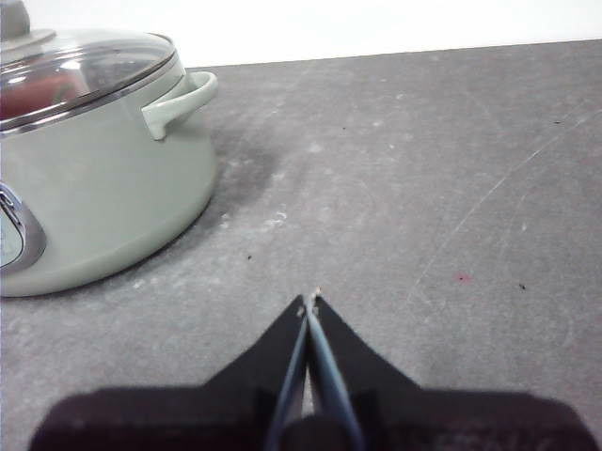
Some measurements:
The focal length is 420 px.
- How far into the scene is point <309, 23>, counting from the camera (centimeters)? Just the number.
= 73.0
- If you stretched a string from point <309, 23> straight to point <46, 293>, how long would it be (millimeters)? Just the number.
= 600
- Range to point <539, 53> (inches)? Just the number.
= 24.1
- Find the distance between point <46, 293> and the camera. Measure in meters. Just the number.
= 0.332
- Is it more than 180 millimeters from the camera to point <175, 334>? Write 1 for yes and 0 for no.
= 1
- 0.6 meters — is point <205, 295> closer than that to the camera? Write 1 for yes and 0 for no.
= 1
